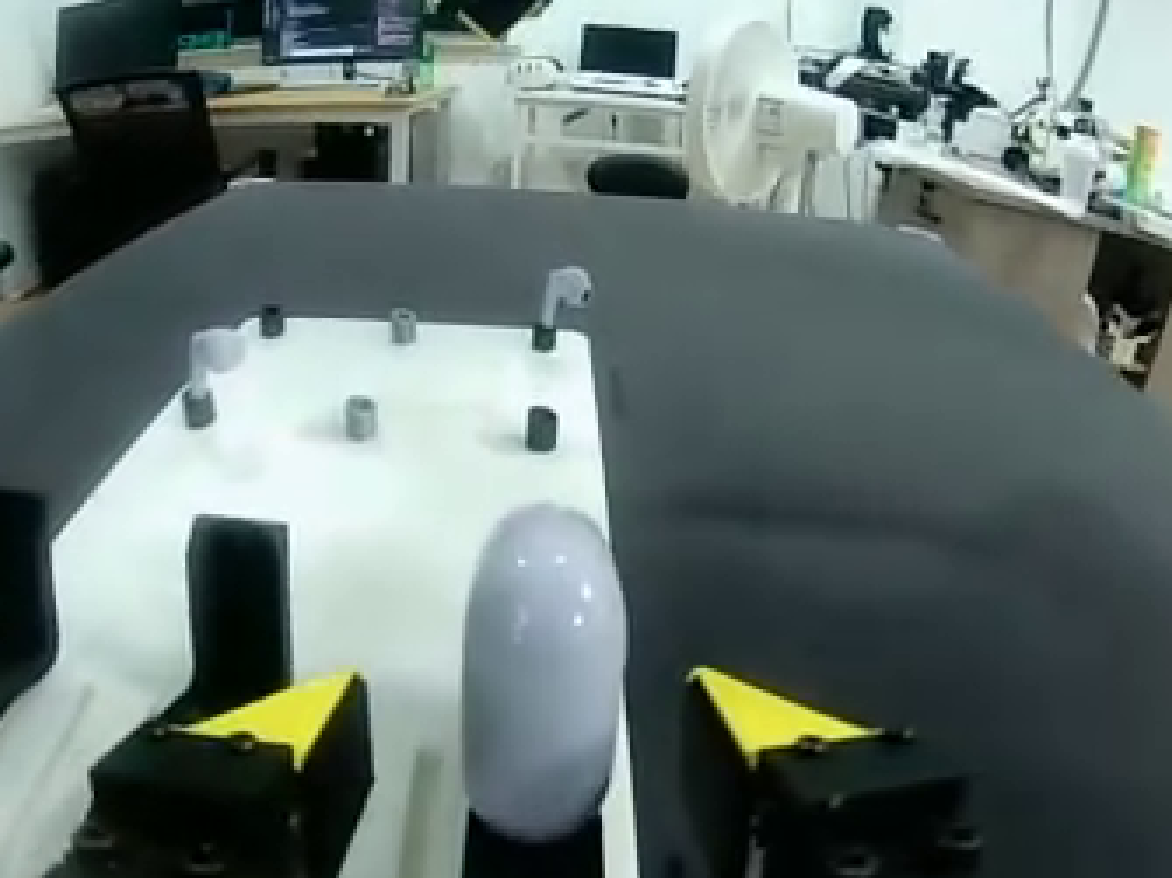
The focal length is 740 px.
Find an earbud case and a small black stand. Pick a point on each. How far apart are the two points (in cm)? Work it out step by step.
Earbud case: at (544, 659), depth ≈ 9.2 cm
Small black stand: at (533, 862), depth ≈ 9.1 cm
Difference across the image ≈ 3.3 cm
Depth difference = 9.2 − 9.1 = 0.1 cm
Straight-line distance = √(difference across the image² + depth difference²) = √(3.3² + 0.1²) = 3.3 cm
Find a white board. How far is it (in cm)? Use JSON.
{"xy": [404, 508], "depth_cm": 20.6}
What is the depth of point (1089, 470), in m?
0.254
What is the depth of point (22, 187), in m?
2.336
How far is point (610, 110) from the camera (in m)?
2.129
